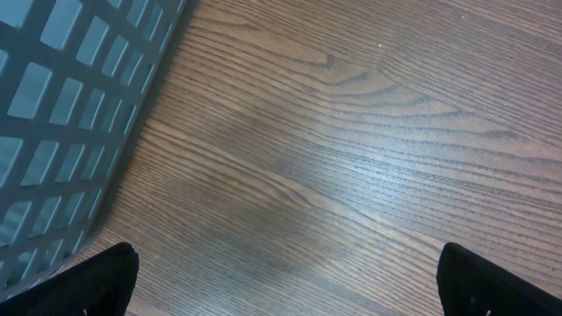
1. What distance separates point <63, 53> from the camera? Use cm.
about 14.0 centimeters
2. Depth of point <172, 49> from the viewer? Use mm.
about 258 millimeters
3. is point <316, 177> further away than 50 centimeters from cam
nope
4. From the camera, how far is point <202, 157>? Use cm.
about 27.0 centimeters
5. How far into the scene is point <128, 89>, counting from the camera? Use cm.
about 20.7 centimeters
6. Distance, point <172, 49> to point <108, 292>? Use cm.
about 23.0 centimeters
